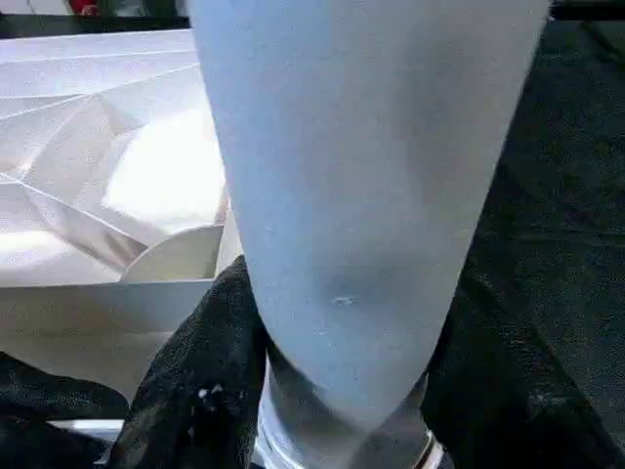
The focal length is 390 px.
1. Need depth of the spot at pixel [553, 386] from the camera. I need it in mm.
61mm
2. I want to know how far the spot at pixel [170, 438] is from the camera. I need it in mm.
56mm
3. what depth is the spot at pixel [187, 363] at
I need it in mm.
65mm
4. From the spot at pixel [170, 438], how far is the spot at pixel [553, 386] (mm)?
60mm
